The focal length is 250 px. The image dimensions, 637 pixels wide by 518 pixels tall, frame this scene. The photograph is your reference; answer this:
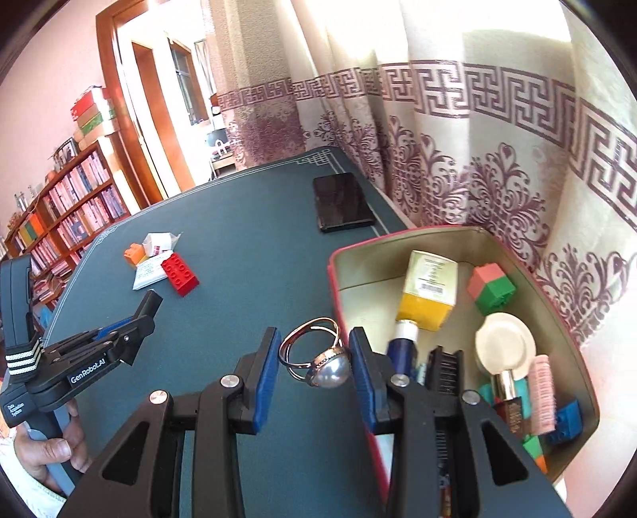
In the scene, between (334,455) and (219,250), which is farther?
(219,250)

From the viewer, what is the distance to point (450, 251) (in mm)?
241

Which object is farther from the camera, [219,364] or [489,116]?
[219,364]

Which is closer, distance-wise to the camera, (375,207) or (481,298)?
(481,298)

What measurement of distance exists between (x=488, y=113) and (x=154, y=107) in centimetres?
246.7

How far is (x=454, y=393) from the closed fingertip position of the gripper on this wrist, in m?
0.103

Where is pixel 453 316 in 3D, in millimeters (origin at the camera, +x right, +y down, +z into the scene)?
(137, 43, 210)

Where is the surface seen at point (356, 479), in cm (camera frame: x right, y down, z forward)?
(3.1, 15.2, 13.1)

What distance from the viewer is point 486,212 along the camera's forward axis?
0.205 metres

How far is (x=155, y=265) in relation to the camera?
0.327 meters

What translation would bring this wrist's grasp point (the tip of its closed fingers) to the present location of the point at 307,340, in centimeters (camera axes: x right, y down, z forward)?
(-0.7, 2.7, 9.6)

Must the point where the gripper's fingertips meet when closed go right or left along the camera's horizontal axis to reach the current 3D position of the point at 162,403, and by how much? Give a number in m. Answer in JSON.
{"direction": "left", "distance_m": 0.051}

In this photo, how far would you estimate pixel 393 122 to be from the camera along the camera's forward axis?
0.251 metres

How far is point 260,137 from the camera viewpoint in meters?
0.539

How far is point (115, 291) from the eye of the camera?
0.336 m

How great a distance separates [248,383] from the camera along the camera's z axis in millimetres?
79

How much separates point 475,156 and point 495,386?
20.8 cm

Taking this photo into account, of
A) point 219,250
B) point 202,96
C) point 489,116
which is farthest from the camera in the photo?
point 202,96

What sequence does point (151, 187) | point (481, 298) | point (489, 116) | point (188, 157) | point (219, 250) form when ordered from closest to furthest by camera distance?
point (489, 116) → point (481, 298) → point (219, 250) → point (151, 187) → point (188, 157)

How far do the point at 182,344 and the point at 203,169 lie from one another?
312.7 centimetres

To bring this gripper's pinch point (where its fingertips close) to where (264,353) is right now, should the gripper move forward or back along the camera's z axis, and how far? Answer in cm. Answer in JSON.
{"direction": "back", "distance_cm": 3.2}

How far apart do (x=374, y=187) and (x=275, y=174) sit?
231 millimetres

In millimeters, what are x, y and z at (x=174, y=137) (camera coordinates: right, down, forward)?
(-1402, -1352, 1886)

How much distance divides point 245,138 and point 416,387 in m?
0.630

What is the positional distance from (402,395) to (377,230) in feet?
0.896

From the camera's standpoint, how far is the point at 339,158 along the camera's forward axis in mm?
505

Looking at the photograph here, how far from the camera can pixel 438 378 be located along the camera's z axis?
0.138m
